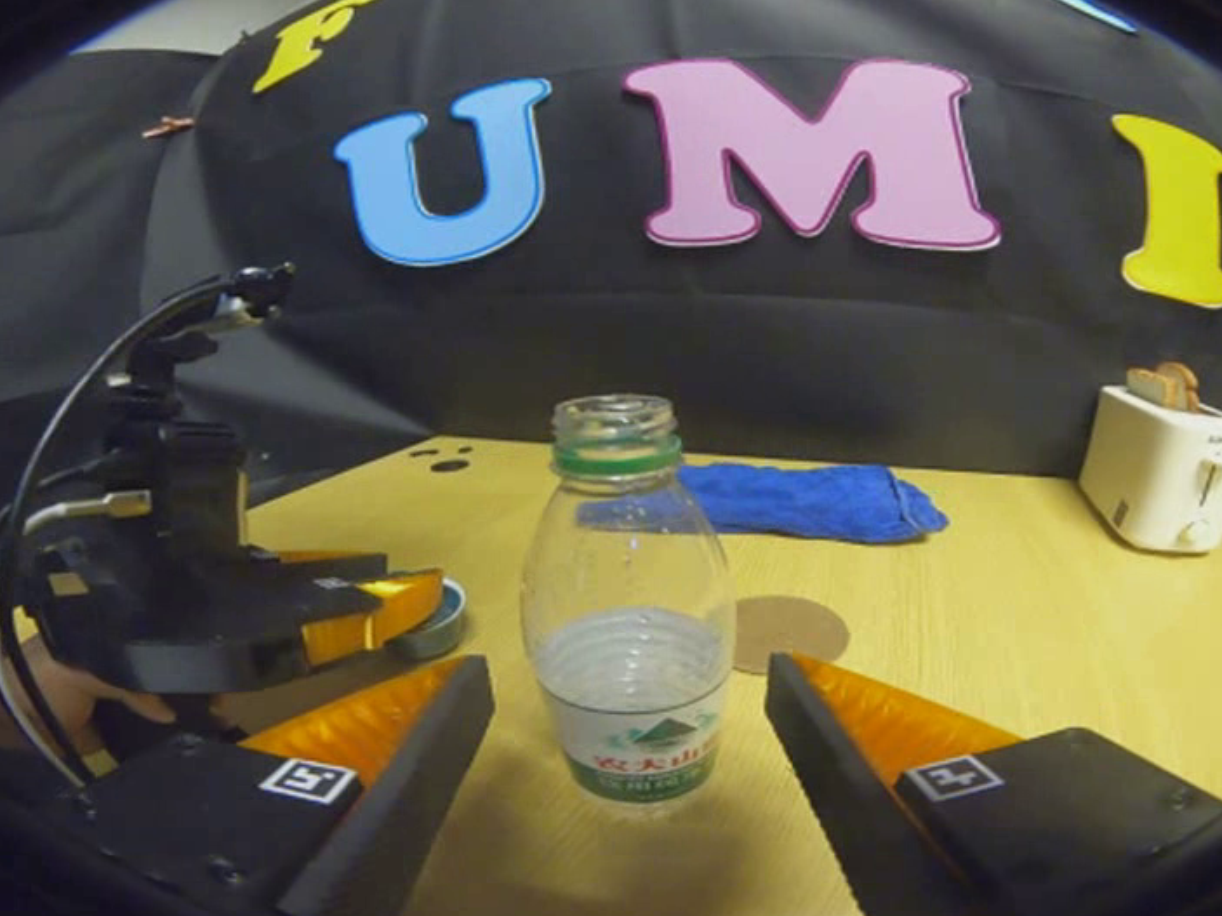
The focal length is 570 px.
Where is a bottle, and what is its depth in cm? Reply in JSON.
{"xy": [630, 588], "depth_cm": 16.7}
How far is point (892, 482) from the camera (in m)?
0.578
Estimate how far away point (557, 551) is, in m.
0.173
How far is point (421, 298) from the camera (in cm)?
72.3
